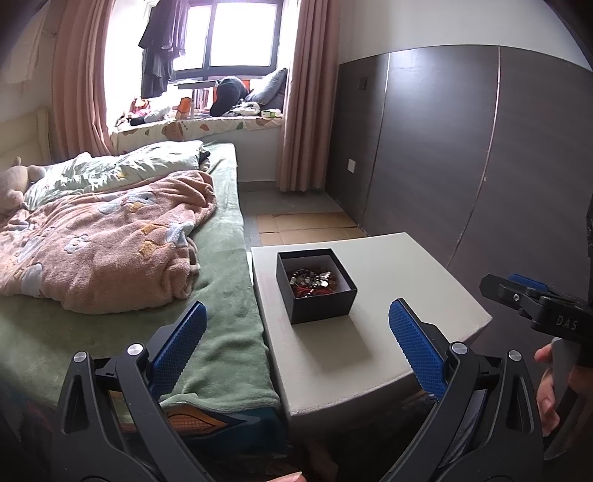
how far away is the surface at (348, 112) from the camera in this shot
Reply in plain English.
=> It's 153 cm away.
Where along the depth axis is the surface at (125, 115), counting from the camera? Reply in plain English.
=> It's roughly 161 cm from the lens.
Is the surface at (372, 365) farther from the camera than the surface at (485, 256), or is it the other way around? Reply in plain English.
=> The surface at (485, 256) is further away.
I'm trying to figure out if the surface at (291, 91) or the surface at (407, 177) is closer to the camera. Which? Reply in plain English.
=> It's the surface at (407, 177).
